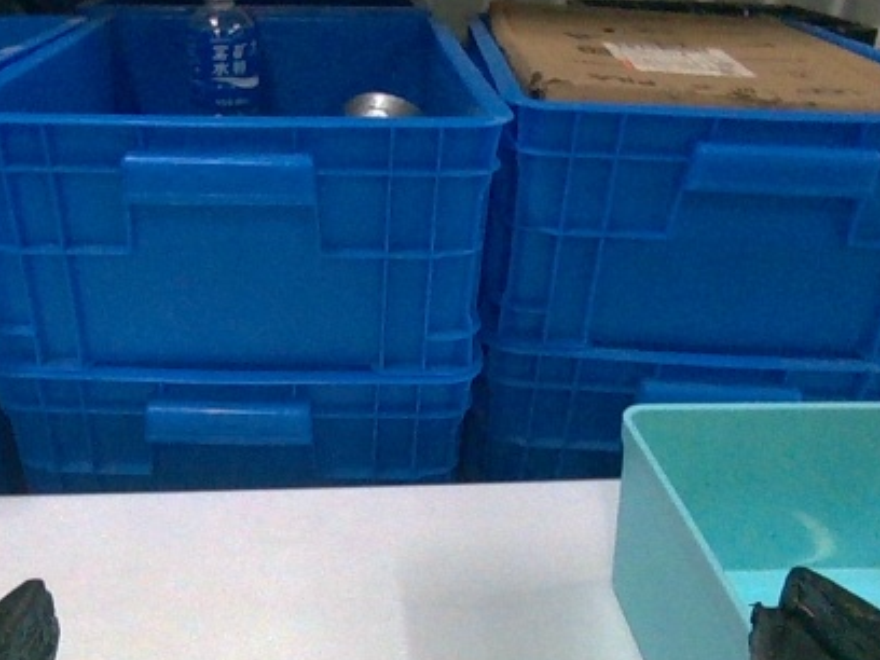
- Which side would I find the blue box @ (667, 546) on relative to my fingers, left or right?
(1) left
(2) right
- (2) right
- Along the approach direction, how far is the blue box @ (667, 546) past the fingertips?
(1) 1.7 in
(2) 8.0 in
(3) 0.8 in
(4) 3.7 in
- (2) 8.0 in
